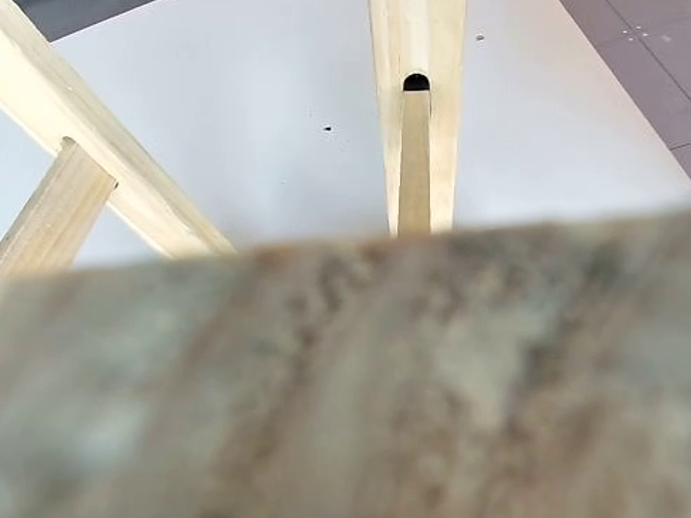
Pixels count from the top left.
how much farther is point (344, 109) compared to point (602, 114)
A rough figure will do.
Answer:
9 centimeters.
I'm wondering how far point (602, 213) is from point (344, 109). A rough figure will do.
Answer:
23 centimeters.
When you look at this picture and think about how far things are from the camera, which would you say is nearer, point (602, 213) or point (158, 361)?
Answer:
Point (158, 361).
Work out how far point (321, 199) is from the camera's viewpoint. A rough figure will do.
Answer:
34 centimeters.
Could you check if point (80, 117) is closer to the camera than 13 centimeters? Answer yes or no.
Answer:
No.
